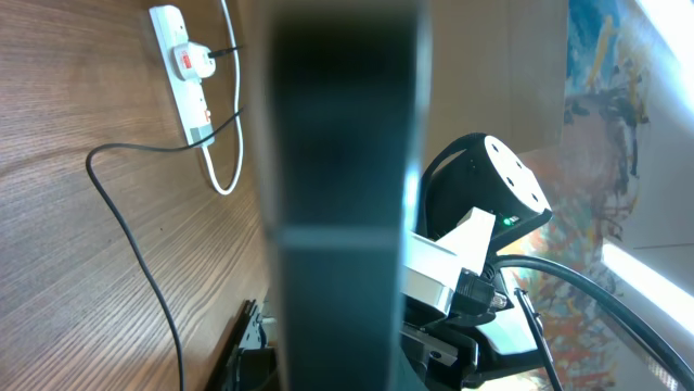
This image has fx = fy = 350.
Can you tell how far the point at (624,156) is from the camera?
2.422 meters.
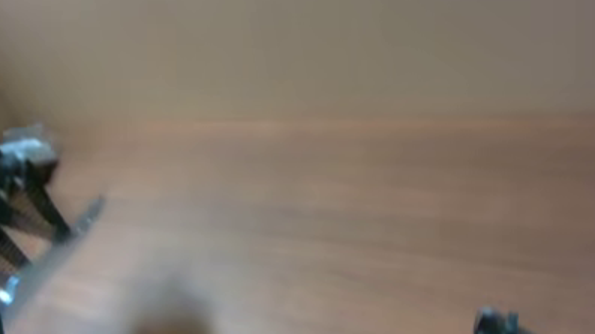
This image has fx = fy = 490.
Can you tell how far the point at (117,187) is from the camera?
0.689 meters.
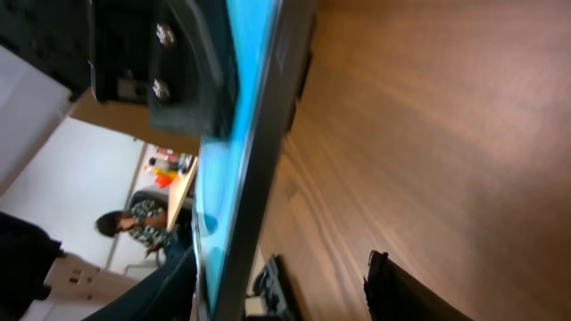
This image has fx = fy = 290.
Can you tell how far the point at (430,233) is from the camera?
0.314 meters.
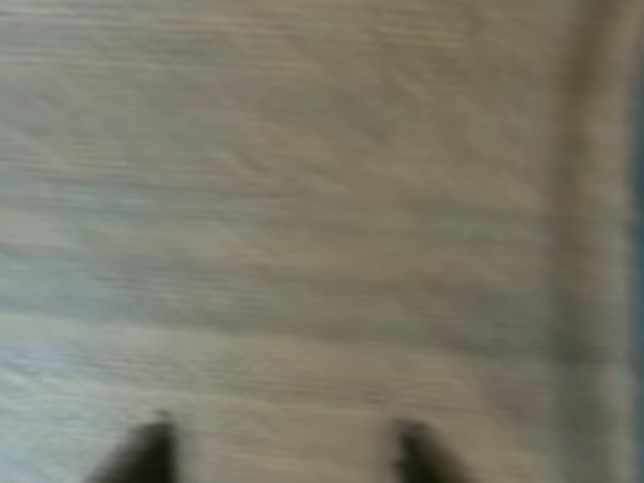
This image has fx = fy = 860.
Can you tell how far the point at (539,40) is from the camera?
0.130 meters.
